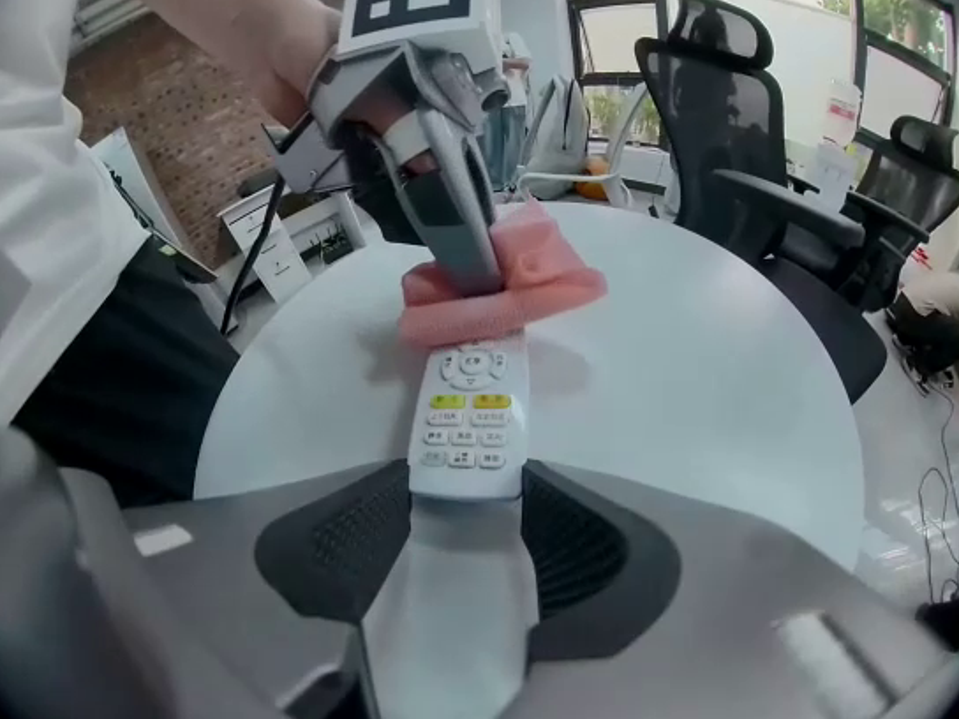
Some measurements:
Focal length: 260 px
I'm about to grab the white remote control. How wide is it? Roughly 2.0 inches
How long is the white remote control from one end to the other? Roughly 2.8 inches
